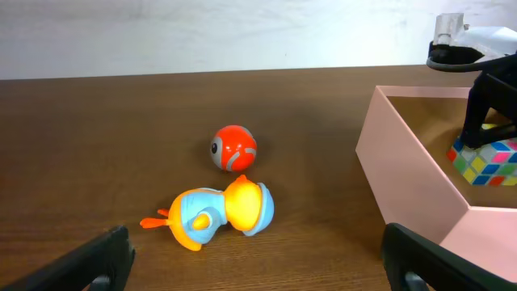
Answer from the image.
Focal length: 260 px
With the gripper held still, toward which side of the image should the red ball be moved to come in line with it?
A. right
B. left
A
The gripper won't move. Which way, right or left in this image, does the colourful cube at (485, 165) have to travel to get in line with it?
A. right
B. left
B
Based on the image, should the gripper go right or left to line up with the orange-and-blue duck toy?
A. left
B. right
A
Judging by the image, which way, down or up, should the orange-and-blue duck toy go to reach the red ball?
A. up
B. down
A
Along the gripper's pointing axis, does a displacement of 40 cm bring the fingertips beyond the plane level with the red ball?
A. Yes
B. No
A
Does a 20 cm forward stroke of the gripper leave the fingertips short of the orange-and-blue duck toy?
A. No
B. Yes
A
